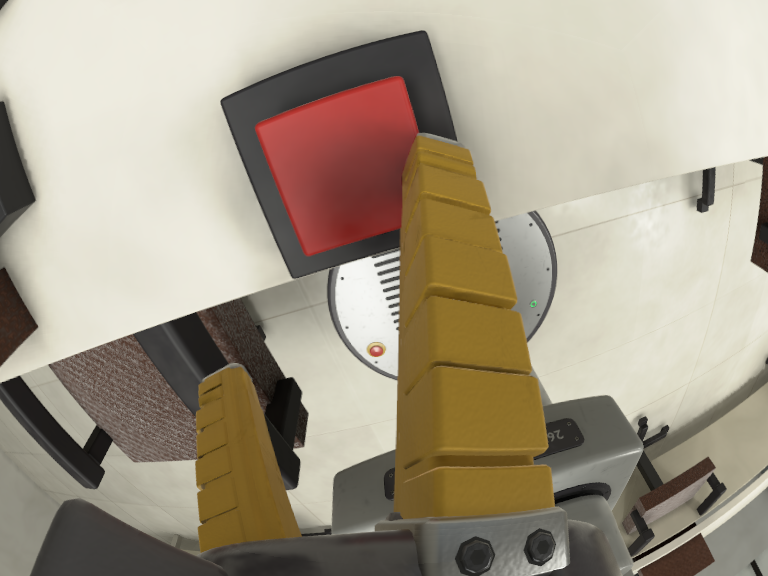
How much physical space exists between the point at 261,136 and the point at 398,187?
0.157 feet

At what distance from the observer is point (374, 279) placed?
0.776m

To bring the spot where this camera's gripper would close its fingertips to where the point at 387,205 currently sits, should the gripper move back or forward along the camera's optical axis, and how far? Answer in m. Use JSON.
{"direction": "back", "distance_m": 0.025}

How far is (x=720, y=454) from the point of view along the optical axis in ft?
4.447

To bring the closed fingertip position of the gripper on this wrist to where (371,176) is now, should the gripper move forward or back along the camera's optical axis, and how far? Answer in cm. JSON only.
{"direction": "back", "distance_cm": 3.0}

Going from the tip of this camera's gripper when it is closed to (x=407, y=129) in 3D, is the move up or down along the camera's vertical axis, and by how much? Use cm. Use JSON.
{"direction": "up", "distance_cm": 7.0}

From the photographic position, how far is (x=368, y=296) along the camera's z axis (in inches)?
31.31

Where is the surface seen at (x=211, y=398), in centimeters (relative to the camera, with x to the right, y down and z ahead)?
(-6.7, 4.3, 12.0)

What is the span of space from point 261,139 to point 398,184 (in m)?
0.047

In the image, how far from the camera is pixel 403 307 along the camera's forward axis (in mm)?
71

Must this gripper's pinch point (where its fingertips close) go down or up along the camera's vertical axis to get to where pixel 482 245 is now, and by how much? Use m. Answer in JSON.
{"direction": "up", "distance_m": 0.028}

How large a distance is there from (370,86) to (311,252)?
59 mm

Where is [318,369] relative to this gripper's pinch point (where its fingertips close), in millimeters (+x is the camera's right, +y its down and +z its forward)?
(-230, 269, 1071)

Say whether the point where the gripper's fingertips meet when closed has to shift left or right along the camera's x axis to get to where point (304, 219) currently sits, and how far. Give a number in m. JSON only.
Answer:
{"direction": "left", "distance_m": 0.025}

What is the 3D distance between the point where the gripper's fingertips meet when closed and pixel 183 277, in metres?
0.124

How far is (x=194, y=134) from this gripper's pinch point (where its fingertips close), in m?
0.132

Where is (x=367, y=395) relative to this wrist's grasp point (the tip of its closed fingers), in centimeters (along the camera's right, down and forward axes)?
(-6.0, 38.6, 114.5)

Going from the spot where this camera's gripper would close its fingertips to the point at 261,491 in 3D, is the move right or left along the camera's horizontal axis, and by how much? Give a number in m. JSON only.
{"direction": "left", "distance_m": 0.031}

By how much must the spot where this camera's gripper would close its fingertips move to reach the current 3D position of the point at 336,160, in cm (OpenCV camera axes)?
(-1.3, -6.0, -3.3)

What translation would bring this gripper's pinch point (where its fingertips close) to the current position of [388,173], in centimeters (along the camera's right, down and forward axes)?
(0.4, -5.7, -3.0)
